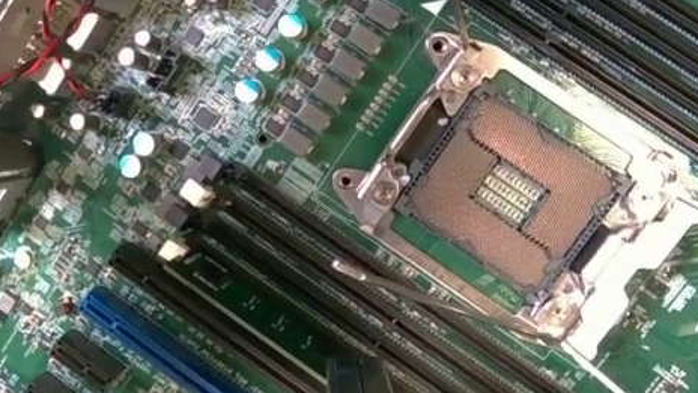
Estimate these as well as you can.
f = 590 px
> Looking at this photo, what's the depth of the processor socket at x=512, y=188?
20.1 cm
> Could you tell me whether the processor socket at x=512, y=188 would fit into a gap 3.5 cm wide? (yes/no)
no
